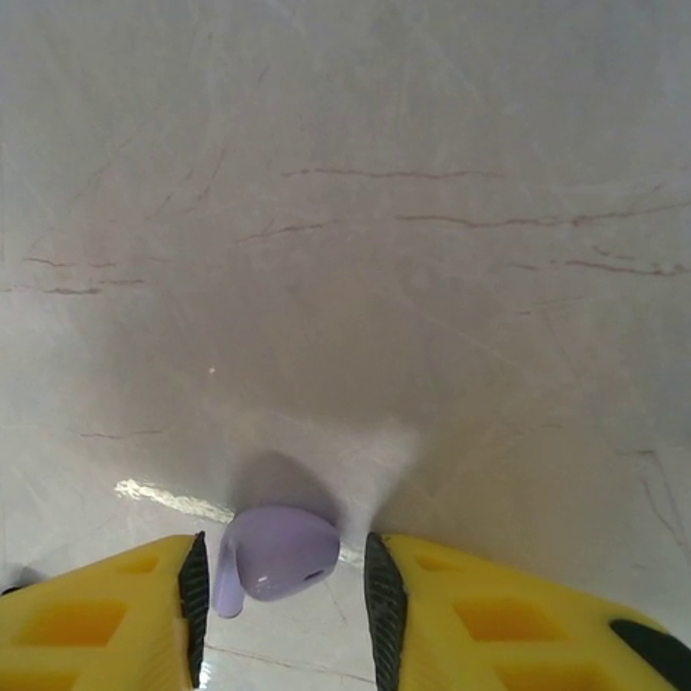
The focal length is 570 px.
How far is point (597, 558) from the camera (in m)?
0.079
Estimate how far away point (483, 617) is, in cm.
6.9
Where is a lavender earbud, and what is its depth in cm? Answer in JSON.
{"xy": [279, 550], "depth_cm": 8.7}
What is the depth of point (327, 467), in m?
0.086
